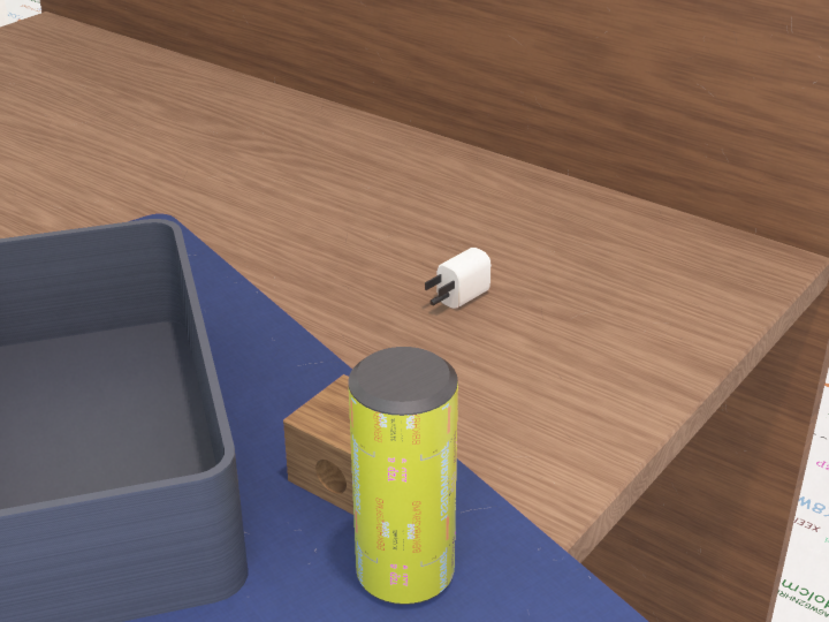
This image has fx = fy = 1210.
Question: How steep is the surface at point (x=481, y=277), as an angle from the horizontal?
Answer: 90°.

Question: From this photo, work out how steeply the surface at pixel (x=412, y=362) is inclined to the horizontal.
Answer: 0°.

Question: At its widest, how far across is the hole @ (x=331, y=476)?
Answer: 2.3 cm.

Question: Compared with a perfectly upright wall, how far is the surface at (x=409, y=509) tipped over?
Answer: 0°.

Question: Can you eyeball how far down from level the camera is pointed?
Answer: 33°.

